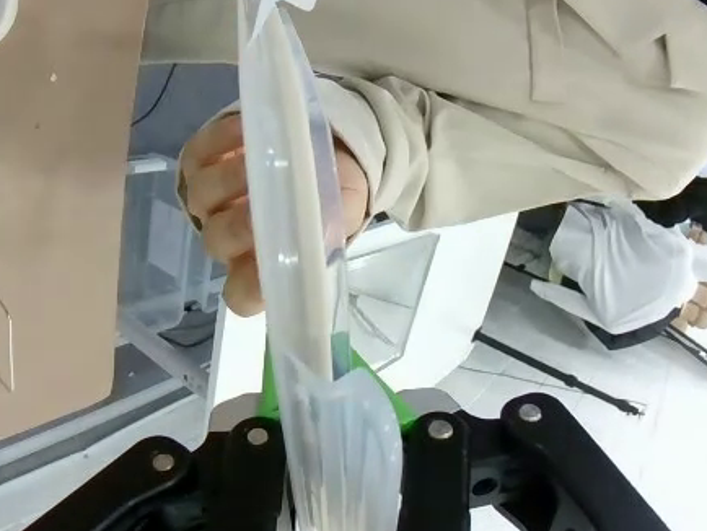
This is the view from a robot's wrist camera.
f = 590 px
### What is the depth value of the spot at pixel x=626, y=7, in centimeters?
37 centimeters

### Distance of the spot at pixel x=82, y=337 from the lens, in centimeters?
55 centimeters

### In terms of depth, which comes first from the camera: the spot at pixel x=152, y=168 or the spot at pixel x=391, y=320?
the spot at pixel x=391, y=320

